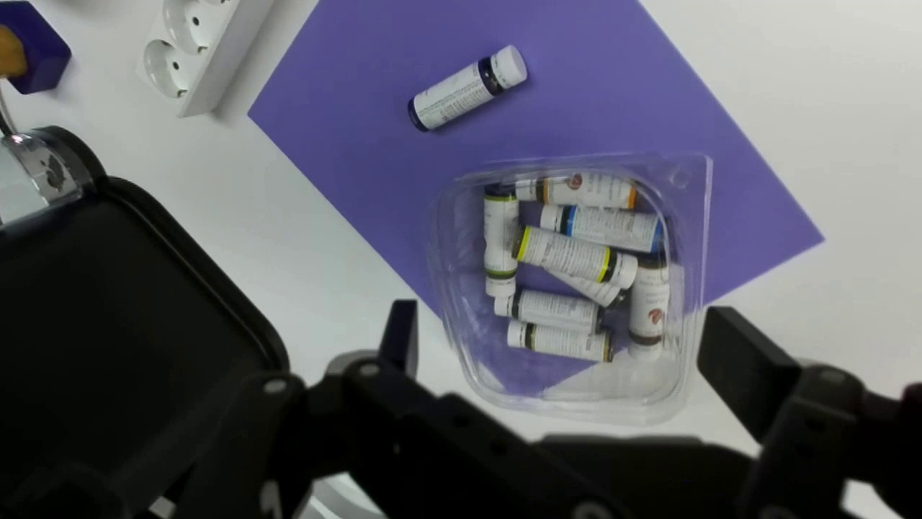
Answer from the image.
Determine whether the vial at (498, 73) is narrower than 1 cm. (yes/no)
No
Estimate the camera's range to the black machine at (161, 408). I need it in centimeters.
Around 44.2 cm
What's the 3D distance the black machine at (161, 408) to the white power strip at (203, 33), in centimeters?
Around 30.0 cm
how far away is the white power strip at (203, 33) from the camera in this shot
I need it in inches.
Around 14.5 in
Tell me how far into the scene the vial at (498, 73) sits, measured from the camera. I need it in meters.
Around 0.317 m
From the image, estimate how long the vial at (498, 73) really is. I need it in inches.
Around 3.1 in
